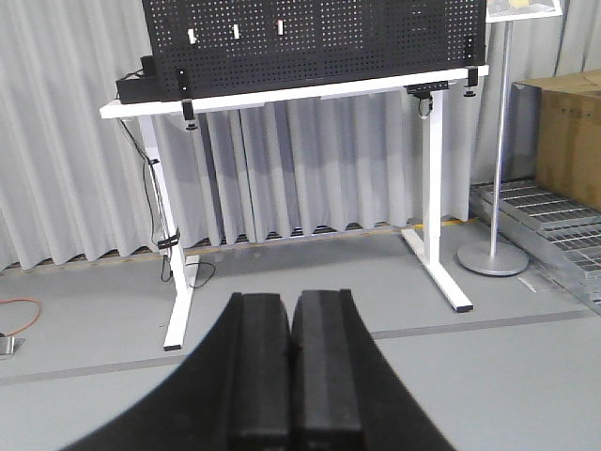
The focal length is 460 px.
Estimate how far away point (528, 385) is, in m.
1.305
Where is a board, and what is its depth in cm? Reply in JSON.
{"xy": [319, 38], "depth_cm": 136.3}
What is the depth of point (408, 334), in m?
1.572
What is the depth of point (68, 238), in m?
2.292
